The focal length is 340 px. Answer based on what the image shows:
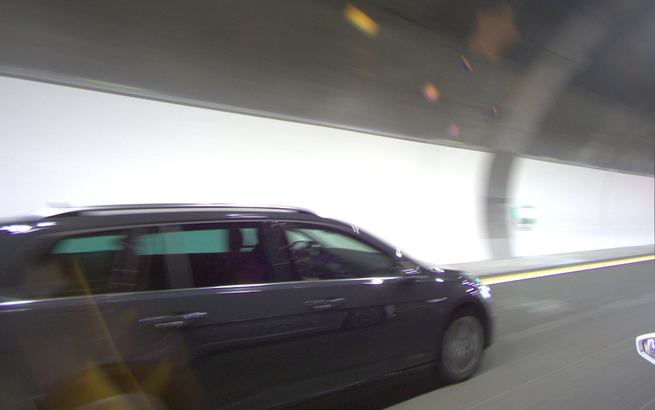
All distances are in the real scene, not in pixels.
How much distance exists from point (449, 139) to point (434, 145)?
538mm

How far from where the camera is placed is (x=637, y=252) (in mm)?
11749

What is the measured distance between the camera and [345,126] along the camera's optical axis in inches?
282

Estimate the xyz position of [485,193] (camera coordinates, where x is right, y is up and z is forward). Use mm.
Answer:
(4640, 386, 10032)

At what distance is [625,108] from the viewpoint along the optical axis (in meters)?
11.6

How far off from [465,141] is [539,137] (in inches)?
131

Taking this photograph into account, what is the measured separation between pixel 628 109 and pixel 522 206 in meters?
5.31

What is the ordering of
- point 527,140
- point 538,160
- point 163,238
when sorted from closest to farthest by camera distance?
1. point 163,238
2. point 527,140
3. point 538,160

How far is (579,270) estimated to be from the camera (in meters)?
8.26

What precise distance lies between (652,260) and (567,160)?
3.81 m

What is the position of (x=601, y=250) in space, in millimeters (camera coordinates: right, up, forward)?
(9940, -1502, 12302)

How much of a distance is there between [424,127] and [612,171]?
1080cm

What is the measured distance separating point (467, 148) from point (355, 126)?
3710 millimetres

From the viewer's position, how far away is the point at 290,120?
6579 millimetres

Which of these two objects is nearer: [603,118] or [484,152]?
[484,152]

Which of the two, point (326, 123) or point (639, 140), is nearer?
point (326, 123)

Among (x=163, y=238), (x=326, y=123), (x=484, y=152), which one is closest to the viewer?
(x=163, y=238)

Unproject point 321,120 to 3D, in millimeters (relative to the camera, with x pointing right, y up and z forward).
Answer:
(-169, 1729, 6923)

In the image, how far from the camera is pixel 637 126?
12697mm

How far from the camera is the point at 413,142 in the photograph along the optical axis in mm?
8229

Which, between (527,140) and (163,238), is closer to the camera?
(163,238)

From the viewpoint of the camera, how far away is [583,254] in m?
10.9

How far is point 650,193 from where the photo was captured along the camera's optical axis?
52.9 feet
